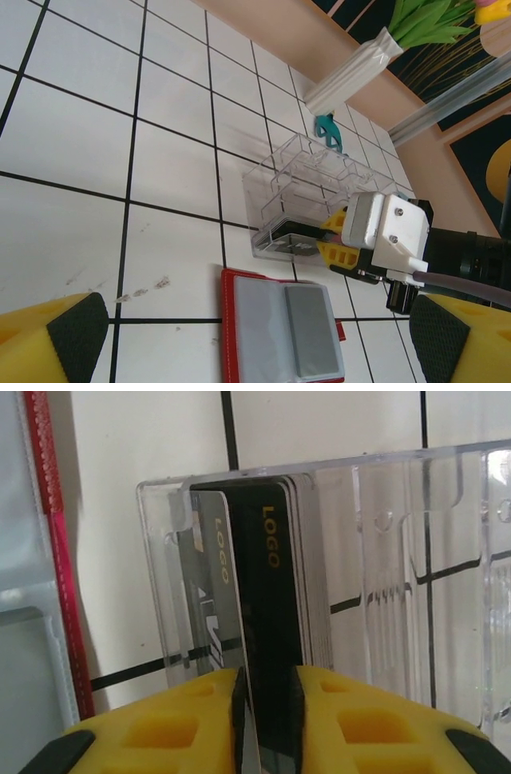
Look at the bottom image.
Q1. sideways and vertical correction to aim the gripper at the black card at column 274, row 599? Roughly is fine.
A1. Right 1mm, then up 17mm

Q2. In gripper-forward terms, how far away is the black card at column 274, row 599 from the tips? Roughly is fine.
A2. About 12mm

